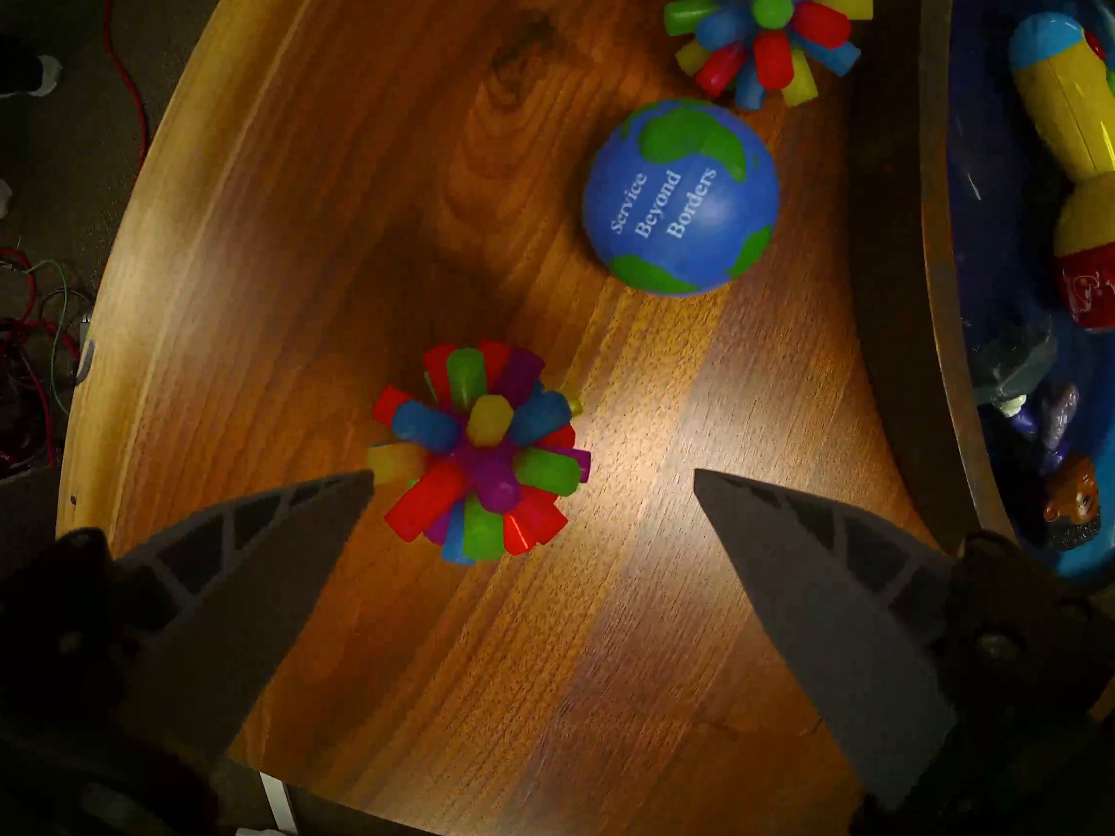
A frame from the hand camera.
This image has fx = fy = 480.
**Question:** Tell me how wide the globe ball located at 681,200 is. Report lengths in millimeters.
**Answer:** approximately 60 mm

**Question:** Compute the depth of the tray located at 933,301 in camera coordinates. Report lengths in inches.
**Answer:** approximately 6.0 in

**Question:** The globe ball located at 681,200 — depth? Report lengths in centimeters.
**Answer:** approximately 13.2 cm

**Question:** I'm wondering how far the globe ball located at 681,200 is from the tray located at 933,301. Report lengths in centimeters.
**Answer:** approximately 10.5 cm

